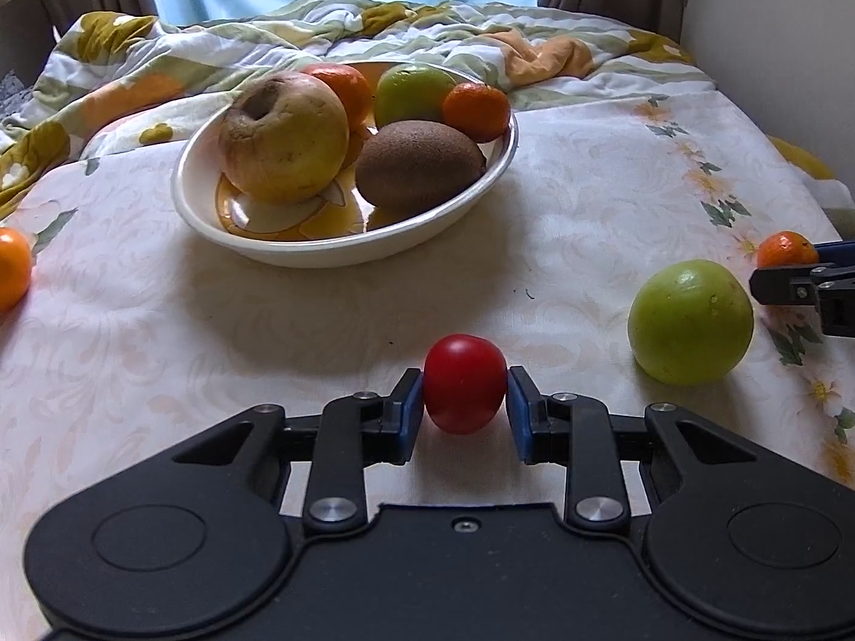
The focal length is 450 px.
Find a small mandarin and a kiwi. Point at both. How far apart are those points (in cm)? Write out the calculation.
Small mandarin: pixel (476, 112), depth ≈ 21.5 cm
Kiwi: pixel (419, 164), depth ≈ 19.7 cm
Difference across the image ≈ 4.1 cm
Depth difference = 21.5 − 19.7 = 1.8 cm
Total distance = √(difference across the image² + depth difference²) = √(4.1² + 1.8²) = 4.5 cm
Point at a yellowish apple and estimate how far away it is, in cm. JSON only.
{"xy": [283, 136], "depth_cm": 18.6}
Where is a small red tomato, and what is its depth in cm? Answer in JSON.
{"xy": [464, 384], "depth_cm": 13.6}
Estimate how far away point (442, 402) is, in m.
0.137
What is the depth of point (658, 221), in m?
0.235
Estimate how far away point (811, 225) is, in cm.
22.9
